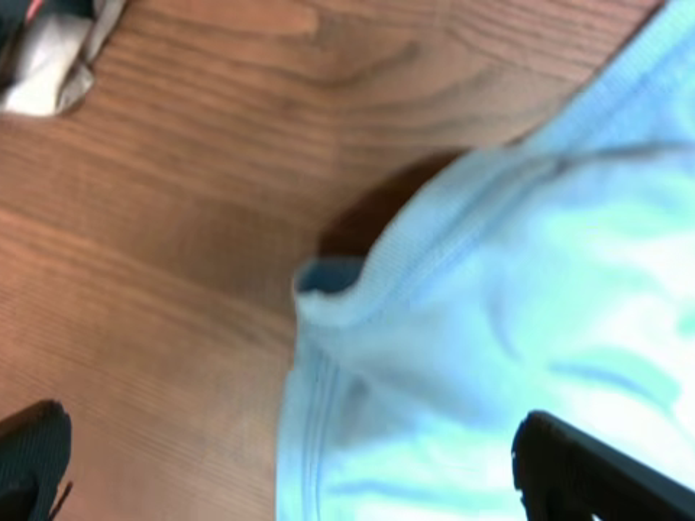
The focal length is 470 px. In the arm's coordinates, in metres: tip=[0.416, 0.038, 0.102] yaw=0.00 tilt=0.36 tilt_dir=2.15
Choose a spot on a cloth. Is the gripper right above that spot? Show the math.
Cloth: at (549, 291)
Going straight down, the gripper lands at: (343, 305)
Gap right in the image ≈ 0.079 m
Gap up in the image ≈ 0.009 m
Image right, in the arm's axes = (cos(yaw), sin(yaw)) = (cos(0.00), sin(0.00)) = (1.000, 0.000)
Image up, in the arm's axes = (-sin(yaw), cos(yaw)) = (0.000, 1.000)
Move = gap right * image right + gap up * image up = 0.079 * (1.000, 0.000) + 0.009 * (0.000, 1.000) = (0.079, 0.009) m
Target = tip + move = (0.416, 0.038) + (0.079, 0.009) = (0.495, 0.047) m
Distance to move = sqrt(0.079^2 + 0.009^2) = 0.080 m
Lined up (within 0.02 m)? 0.080 >= 0.02, so no
